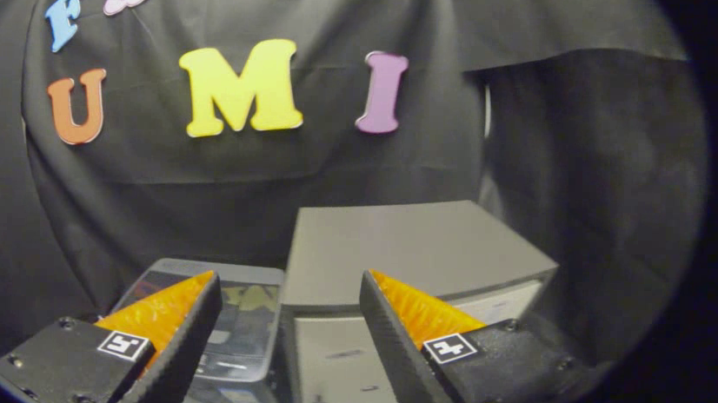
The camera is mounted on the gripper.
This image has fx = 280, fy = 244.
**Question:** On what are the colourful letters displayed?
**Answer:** A black fabric backdrop

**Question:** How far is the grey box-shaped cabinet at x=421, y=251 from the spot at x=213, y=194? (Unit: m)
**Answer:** 0.691

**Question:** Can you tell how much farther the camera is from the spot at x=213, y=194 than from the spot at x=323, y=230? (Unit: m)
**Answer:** 0.357

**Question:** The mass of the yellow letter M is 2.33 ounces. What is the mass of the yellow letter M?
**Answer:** The mass of the yellow letter M is 2.33 ounces.

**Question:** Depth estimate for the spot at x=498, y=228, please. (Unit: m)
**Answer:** 0.443

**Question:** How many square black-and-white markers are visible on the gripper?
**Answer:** Two markers

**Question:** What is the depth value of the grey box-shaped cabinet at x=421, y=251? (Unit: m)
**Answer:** 0.384

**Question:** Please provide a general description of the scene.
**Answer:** Colourful letters, including an orange U, a yellow M and a purple I, are displayed above a grey box-shaped cabinet. A translucent plastic container stands to the left of the cabinet. The gripper's dark fingers with orange inner parts extend into view from the lower corners.

